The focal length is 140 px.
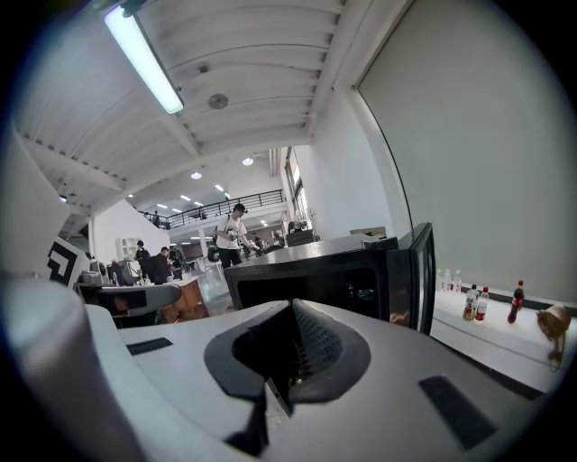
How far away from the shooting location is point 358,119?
1.156 metres

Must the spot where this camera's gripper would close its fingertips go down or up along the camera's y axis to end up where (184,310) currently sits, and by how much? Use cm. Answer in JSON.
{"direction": "down", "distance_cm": 126.1}

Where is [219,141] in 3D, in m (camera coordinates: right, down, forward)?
(-1.341, -1.716, 2.124)

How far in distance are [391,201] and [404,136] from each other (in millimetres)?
649

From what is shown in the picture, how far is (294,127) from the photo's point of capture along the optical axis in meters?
2.343

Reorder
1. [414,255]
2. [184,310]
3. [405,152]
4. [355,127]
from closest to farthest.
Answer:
[414,255]
[405,152]
[355,127]
[184,310]

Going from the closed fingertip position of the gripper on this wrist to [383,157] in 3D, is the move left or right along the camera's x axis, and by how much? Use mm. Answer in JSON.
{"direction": "right", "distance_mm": 949}

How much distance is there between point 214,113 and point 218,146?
0.669 metres

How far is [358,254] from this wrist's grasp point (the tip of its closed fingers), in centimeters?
16.8

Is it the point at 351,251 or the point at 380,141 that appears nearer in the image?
the point at 351,251

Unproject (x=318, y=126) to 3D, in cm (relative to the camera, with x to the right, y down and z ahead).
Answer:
(49.7, -187.4, 204.9)

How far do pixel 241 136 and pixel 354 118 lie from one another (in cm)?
199.8

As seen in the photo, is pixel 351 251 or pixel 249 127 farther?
pixel 249 127

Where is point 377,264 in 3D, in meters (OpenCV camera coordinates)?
(0.151, 0.057, 0.212)

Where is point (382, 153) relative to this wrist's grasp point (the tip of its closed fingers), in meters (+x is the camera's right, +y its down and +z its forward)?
(0.947, -0.855, 1.021)

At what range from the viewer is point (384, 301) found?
0.212m

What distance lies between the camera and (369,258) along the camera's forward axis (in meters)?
0.215

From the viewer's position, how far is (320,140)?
2.126 m

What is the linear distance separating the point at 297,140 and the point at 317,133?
447 mm

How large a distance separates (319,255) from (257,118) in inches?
106.27

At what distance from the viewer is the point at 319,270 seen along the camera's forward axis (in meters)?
0.247

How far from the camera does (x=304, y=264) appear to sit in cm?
25.7

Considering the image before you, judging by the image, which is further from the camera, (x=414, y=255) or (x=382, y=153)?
(x=382, y=153)

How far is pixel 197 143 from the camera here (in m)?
1.982

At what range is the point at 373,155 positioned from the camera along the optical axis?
3.759 ft

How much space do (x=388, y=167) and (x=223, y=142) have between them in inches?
105.41

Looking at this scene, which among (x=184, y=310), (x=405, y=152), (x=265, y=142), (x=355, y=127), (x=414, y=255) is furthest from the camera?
(x=265, y=142)
